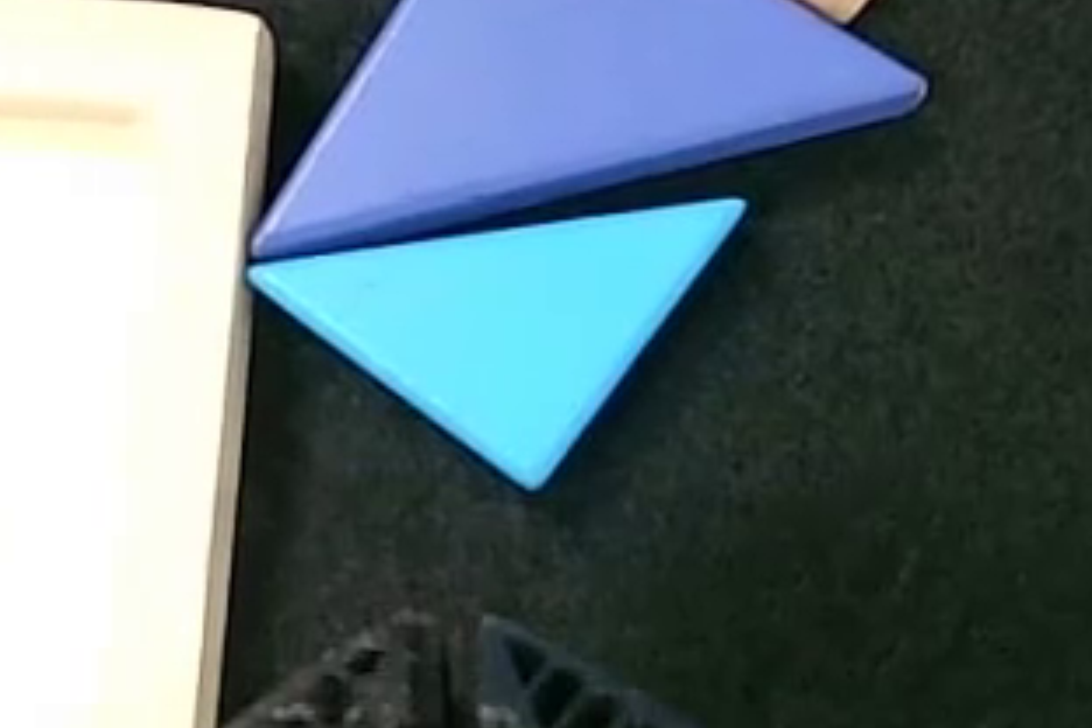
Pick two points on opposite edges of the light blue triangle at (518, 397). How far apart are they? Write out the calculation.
Physical span ~ 2.5 cm
Opposite edges: (495, 233), (531, 489)
Apparent span = sqrt((531 - 495)**2 + (489 - 233)**2) = 259 px
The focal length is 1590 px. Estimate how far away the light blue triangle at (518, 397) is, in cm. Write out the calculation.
Distance = focal length * physical span / apparent span = 1590 * 2.5 / 259 = 15.3 cm
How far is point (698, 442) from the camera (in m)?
0.16
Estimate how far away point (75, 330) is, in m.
0.16
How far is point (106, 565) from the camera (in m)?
0.16
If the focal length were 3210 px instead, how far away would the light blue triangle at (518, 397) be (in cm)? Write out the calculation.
Distance = focal length * physical span / apparent span = 3210 * 2.5 / 259 = 31.0 cm
